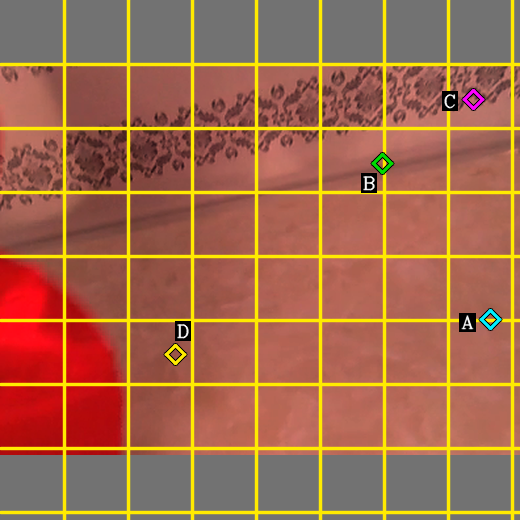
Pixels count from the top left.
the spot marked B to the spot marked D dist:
310 mm.
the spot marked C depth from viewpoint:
544 mm.
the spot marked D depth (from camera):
450 mm.
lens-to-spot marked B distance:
579 mm.
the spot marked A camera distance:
413 mm.
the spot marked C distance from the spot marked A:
250 mm.
